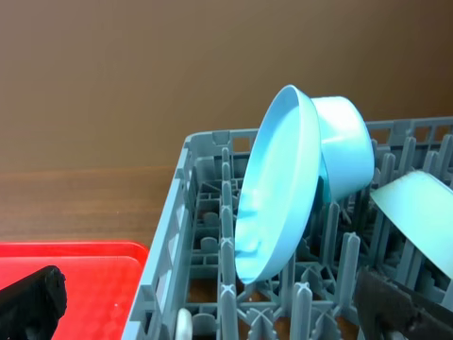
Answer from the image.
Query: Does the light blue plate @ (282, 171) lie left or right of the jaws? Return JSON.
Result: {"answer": "right"}
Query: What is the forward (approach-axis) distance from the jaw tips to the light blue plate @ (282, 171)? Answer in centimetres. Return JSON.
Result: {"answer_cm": 23.0}
